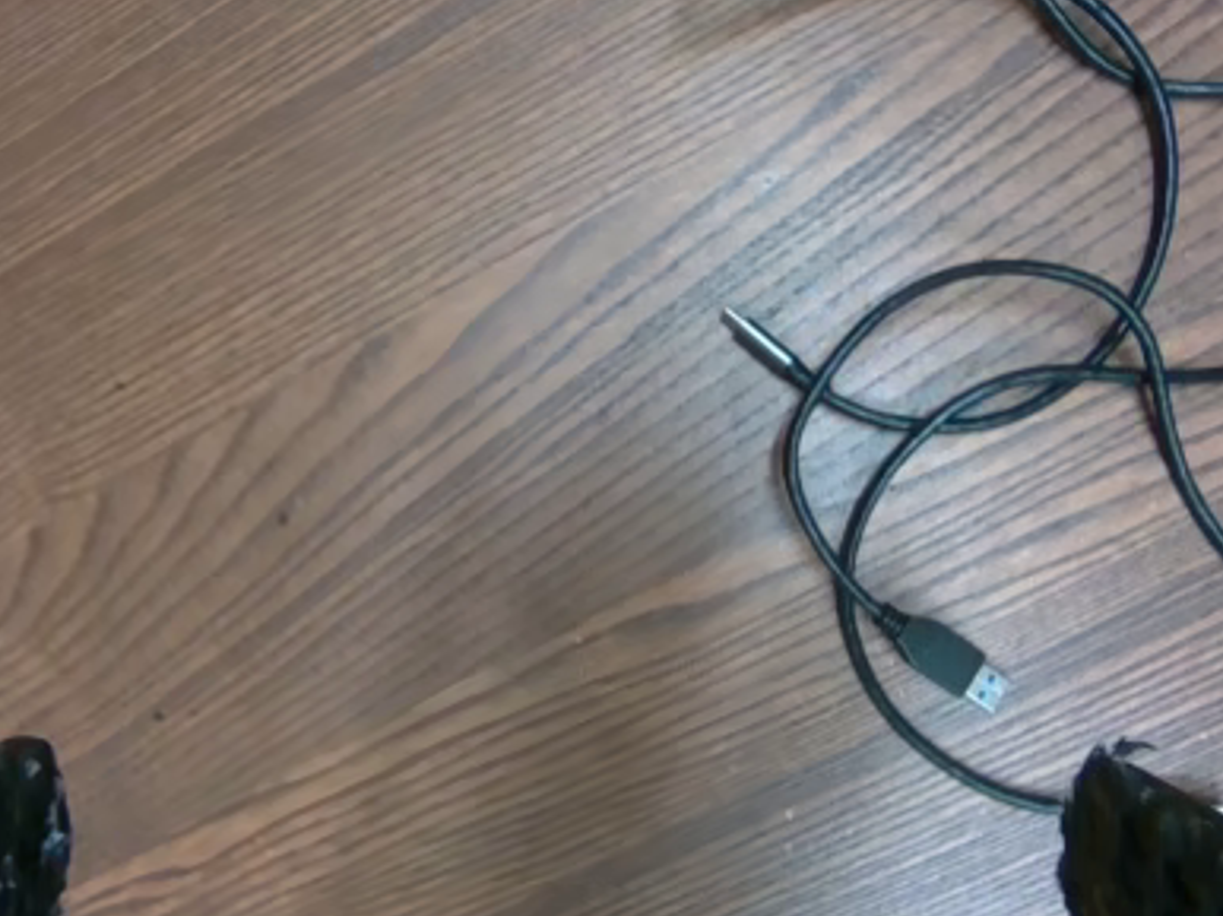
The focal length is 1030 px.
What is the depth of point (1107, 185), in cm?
32.6
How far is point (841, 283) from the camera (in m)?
0.336
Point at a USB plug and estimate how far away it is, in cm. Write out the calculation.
Position in the image: (939, 654)
Edges: (881, 615), (1002, 696)
Span in the image = sqrt((1002 - 881)^2 + (696 - 615)^2) = 146 px
Real span: about 4.4 cm
Distance = focal length * real span / span in the image = 1030 * 4.4 / 146 = 31.0 cm
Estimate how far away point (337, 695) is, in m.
0.355
